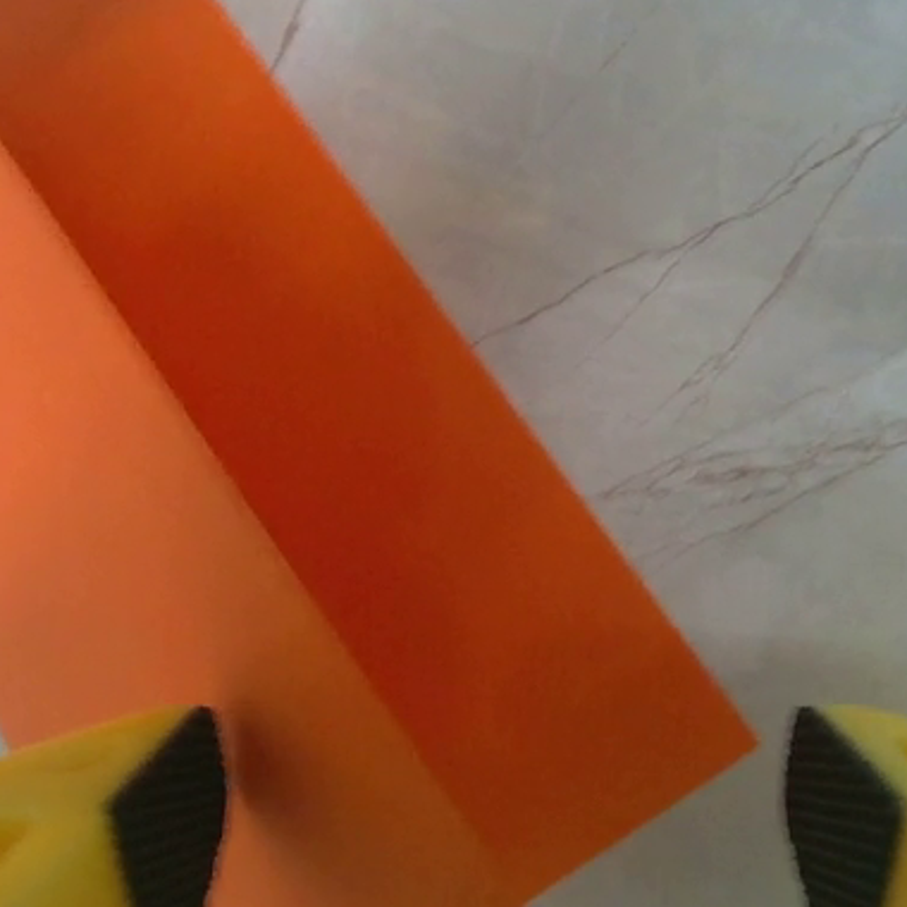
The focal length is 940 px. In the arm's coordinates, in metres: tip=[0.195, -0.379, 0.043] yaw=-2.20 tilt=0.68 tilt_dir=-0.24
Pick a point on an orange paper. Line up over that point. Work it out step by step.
Orange paper: at (473, 588)
Spot straight below the gripper: (561, 715)
Offset right in the image ~ -0.011 m
Offset up in the image ~ 0.015 m
Image right, in the arm's axes = (cos(yaw), sin(yaw)) = (cos(-2.20), sin(-2.20)) = (-0.589, -0.808)
Image up, in the arm's axes = (-sin(yaw), cos(yaw)) = (0.808, -0.589)
Move = offset right * image right + offset up * image up = -0.011 * (-0.589, -0.808) + 0.015 * (0.808, -0.589) = (0.019, 0.000) m
Target = tip + move = (0.195, -0.379) + (0.019, 0.000) = (0.214, -0.379) m
Distance to move = sqrt(0.019**2 + 0.000**2) = 0.019 m
Lined up already (within 0.02 m)? 0.019 < 0.02, so yes
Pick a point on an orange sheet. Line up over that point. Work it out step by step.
Orange sheet: at (108, 578)
Spot straight below the gripper: (561, 715)
Offset right in the image ~ -0.058 m
Offset up in the image ~ 0.017 m
Image right, in the arm's axes = (cos(yaw), sin(yaw)) = (cos(-2.20), sin(-2.20)) = (-0.589, -0.808)
Image up, in the arm's axes = (-sin(yaw), cos(yaw)) = (0.808, -0.589)
Move = offset right * image right + offset up * image up = -0.058 * (-0.589, -0.808) + 0.017 * (0.808, -0.589) = (0.048, 0.037) m
Target = tip + move = (0.195, -0.379) + (0.048, 0.037) = (0.243, -0.342) m
Distance to move = sqrt(0.048**2 + 0.037**2) = 0.061 m
Lined up already (within 0.02 m)? 0.061 >= 0.02, so no
